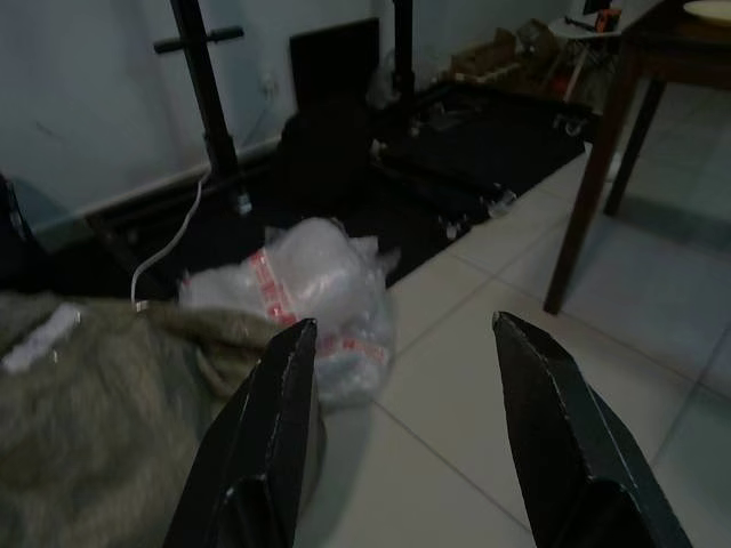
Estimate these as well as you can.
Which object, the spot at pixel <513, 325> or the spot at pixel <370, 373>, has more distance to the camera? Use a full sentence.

Of the spot at pixel <513, 325> and the spot at pixel <370, 373>, the more distant from the viewpoint is the spot at pixel <370, 373>.

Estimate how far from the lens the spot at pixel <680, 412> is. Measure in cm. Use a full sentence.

The spot at pixel <680, 412> lies at roughly 97.2 centimetres from the camera.

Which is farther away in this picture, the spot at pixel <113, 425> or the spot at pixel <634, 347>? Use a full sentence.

In this photo, of the spot at pixel <113, 425> and the spot at pixel <634, 347>, the more distant one is the spot at pixel <634, 347>.

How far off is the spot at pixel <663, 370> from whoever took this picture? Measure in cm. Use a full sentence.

By my estimate, the spot at pixel <663, 370> is 105.1 centimetres from the camera.

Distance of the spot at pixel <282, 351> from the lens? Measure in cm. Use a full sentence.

The distance from the camera to the spot at pixel <282, 351> is 9.5 centimetres.

